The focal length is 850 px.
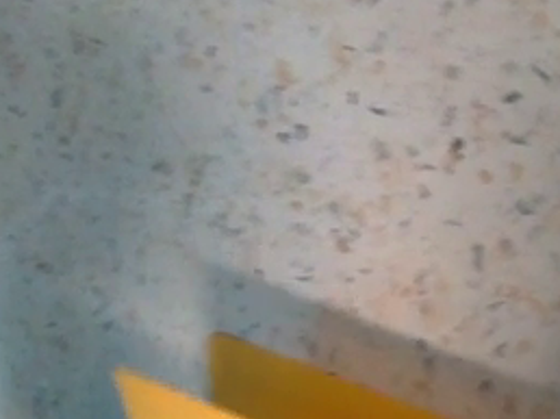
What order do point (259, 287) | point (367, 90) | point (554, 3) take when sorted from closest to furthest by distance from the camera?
point (554, 3)
point (367, 90)
point (259, 287)

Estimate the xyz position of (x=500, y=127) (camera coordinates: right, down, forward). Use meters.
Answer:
(0.027, -0.010, 0.103)

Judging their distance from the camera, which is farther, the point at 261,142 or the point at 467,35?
the point at 261,142

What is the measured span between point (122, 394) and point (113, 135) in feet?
0.168

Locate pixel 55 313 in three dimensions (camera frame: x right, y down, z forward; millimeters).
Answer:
(-49, 23, 201)

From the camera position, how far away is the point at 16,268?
21.6 centimetres

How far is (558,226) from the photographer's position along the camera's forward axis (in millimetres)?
97

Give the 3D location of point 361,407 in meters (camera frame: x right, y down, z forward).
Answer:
(0.012, 0.029, 0.125)

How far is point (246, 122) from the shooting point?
143 millimetres

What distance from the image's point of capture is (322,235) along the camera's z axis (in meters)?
0.130

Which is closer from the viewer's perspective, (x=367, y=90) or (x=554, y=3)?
(x=554, y=3)

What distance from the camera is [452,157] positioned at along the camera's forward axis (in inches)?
4.30

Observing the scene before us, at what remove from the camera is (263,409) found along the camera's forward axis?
5.67 inches

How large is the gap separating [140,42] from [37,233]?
61 millimetres

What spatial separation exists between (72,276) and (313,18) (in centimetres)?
9.2

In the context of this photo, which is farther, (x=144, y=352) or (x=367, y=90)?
(x=144, y=352)

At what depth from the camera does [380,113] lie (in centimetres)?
11.9

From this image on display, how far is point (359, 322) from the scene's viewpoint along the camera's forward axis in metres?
0.125

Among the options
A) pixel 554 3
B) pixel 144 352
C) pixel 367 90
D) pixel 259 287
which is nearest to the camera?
pixel 554 3

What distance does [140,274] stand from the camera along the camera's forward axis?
17.2 cm

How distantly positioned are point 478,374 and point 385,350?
17mm

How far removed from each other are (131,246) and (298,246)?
5.1 cm

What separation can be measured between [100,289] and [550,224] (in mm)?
112
